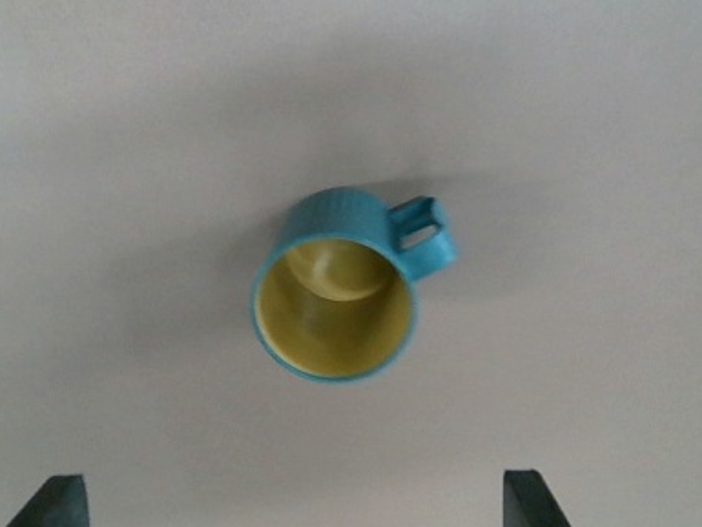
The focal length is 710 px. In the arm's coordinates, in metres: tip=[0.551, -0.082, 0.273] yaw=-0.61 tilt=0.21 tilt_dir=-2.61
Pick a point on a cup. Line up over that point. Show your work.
Cup: at (340, 294)
Where the gripper would land: (354, 217)
Gap right in the picture: about -0.013 m
Gap up in the picture: about -0.072 m
Picture right, in the arm's axes = (cos(yaw), sin(yaw)) = (cos(-0.61), sin(-0.61)) = (0.820, -0.573)
Picture up, in the arm's axes = (-sin(yaw), cos(yaw)) = (0.573, 0.820)
Move = gap right * picture right + gap up * picture up = -0.013 * (0.820, -0.573) + (-0.072) * (0.573, 0.820) = (-0.052, -0.052) m
Target = tip + move = (0.551, -0.082) + (-0.052, -0.052) = (0.499, -0.134) m
Length of the move = sqrt((-0.052)^2 + (-0.052)^2) = 0.074 m
Lined up to begin with (within 0.02 m)? 0.074 >= 0.02, so no
